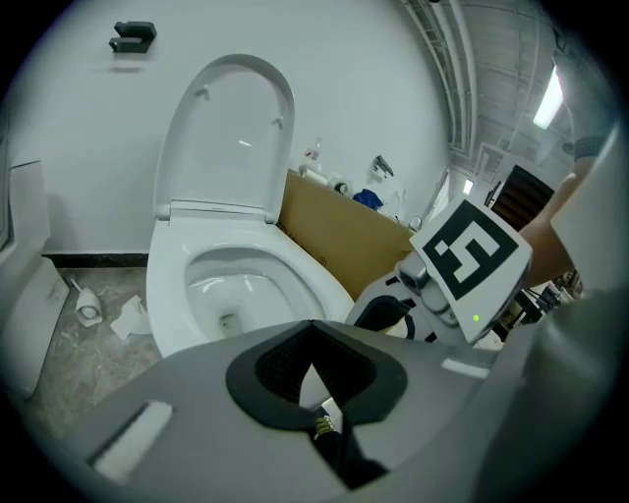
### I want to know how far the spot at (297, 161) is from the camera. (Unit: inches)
29.7

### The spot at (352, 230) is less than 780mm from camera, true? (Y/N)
Y

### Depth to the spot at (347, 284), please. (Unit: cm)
36.0

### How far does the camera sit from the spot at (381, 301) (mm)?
149

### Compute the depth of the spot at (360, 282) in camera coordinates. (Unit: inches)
13.2

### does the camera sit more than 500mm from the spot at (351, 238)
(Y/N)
N

